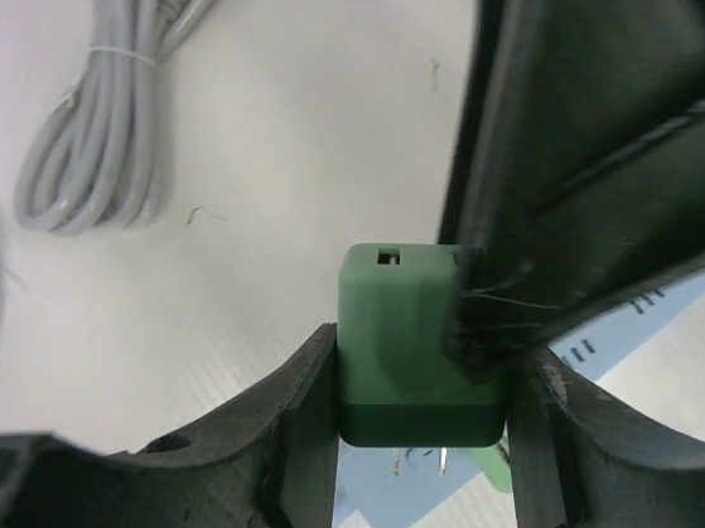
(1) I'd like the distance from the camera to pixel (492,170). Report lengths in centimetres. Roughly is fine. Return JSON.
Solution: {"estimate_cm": 9}
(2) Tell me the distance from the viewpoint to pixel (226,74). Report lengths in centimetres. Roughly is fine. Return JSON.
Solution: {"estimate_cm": 27}
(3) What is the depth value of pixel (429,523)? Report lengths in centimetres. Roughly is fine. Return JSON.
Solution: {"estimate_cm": 25}
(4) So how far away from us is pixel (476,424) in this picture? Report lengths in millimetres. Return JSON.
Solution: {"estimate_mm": 123}
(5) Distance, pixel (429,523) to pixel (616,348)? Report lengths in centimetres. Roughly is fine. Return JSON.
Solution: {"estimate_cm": 12}
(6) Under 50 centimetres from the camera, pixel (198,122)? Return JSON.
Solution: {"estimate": true}
